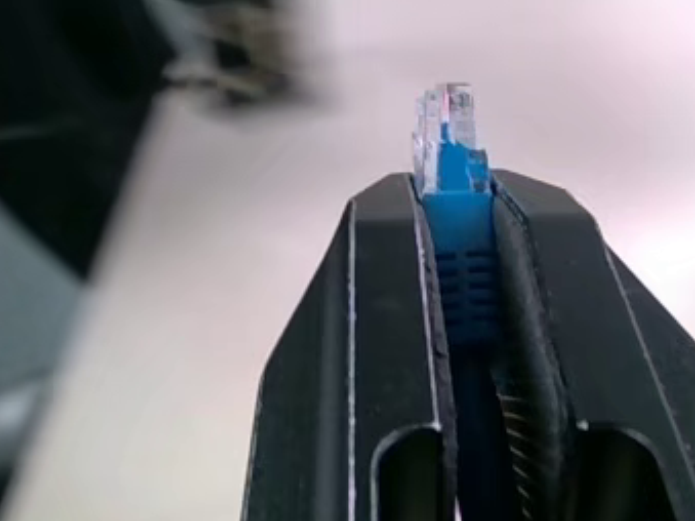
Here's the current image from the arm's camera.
**Give me the range from the camera to point (450,271).**
About 83 millimetres.

**How far does the camera sit from point (673,382)?**
Depth: 64 millimetres.

**What's the distance to point (497,427) from the camera position?**
Looks like 75 millimetres.

**What distance is point (493,204) from the camera at?**
About 86 millimetres from the camera.

**Give me the range from the camera to point (372,265).**
Somewhere near 74 millimetres.

**Compute the norm of the vector from point (372,265) to point (673,382).**
27 millimetres or so.

**Report the depth value at point (558,300).**
Approximately 68 millimetres.

**how far point (497,427) from point (450,271)**
Around 16 millimetres.

